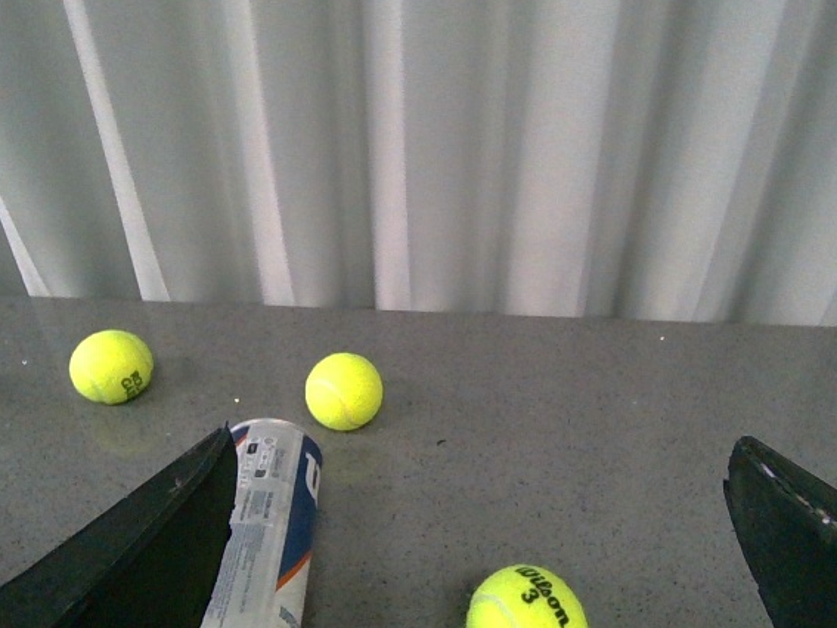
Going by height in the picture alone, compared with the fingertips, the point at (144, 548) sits lower.
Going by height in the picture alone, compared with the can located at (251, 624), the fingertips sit higher.
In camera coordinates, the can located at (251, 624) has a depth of 304 mm.
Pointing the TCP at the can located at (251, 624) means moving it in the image down.
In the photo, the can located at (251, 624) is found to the left of the gripper.
